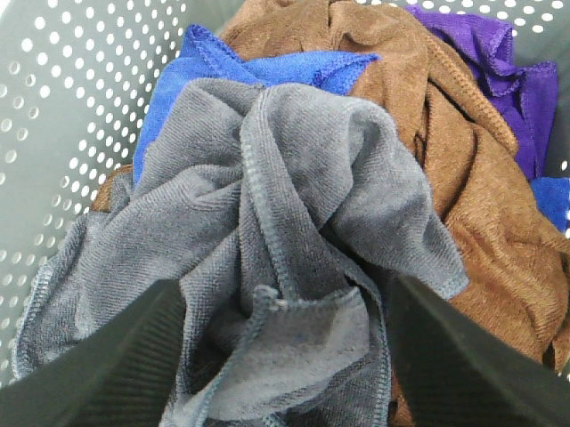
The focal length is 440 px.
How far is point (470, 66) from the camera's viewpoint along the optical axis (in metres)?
0.270

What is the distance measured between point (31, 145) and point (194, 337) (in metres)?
0.109

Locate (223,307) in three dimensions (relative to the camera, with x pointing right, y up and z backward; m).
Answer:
(-0.025, -0.048, -0.188)

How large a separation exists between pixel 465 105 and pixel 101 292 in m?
0.197

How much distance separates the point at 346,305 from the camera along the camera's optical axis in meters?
0.146

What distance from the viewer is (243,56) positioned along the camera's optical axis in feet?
0.858

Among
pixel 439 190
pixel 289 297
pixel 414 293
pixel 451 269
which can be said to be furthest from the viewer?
pixel 439 190

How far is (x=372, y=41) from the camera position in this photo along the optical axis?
0.761ft

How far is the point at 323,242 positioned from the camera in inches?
7.32

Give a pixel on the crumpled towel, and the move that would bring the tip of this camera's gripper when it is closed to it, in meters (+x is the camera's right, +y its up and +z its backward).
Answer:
(294, 178), offset (0.005, 0.038, -0.065)

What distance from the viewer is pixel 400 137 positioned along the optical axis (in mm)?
225

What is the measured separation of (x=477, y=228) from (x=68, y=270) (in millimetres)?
201

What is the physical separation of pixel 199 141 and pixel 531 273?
157 mm

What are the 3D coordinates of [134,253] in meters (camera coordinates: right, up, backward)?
(-0.064, -0.025, -0.189)

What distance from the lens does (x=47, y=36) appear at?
0.595 feet

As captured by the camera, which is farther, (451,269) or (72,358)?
(451,269)

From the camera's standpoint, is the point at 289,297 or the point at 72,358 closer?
the point at 72,358

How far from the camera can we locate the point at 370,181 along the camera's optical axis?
188mm
